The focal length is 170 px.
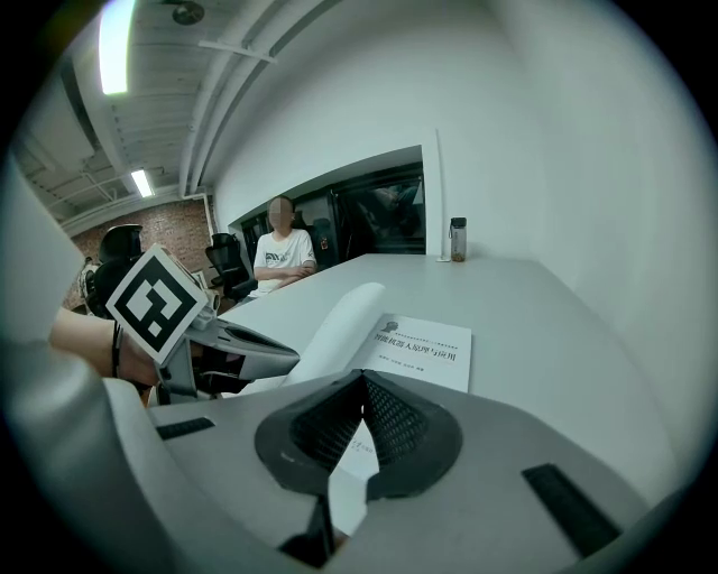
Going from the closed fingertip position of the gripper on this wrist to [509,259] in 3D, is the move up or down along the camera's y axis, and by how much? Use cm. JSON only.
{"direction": "up", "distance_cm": 18.7}

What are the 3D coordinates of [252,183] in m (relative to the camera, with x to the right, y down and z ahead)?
(-1.315, -1.276, 1.656)

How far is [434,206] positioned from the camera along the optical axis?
0.797 meters

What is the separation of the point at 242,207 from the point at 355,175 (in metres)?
1.815

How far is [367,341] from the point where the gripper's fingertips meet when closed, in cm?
17.3

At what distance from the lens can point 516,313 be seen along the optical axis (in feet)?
0.917

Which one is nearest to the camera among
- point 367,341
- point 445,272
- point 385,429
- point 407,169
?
point 385,429

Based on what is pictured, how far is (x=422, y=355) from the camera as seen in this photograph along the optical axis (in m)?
0.226

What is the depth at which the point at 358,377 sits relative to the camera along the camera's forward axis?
99 millimetres

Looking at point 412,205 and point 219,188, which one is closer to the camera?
point 412,205

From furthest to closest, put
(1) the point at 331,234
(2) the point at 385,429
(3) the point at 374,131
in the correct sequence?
1. (1) the point at 331,234
2. (3) the point at 374,131
3. (2) the point at 385,429

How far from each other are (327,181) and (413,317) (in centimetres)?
139.9

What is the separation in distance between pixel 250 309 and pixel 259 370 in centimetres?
42.7

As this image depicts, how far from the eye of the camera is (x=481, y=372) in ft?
0.593

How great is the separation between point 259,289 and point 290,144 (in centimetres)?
128.4

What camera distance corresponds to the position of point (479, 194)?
2.163 feet

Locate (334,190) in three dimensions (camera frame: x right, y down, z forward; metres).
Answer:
(-0.241, -0.897, 1.409)

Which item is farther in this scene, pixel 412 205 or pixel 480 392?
pixel 412 205

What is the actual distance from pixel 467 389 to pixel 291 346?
0.288 meters

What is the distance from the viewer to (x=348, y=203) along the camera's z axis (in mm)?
1439

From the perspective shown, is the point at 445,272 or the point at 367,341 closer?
the point at 367,341

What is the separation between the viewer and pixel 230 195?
213.2cm

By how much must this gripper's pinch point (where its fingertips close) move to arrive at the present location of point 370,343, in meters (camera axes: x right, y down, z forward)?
(0.022, 0.038, 0.162)

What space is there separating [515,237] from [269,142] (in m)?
2.177

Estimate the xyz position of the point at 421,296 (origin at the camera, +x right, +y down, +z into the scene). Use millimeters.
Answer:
(154, 22, 421)

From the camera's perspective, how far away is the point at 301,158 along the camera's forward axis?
3.765ft

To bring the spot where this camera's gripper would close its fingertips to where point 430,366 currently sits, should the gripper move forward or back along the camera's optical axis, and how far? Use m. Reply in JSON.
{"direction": "forward", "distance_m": 0.099}
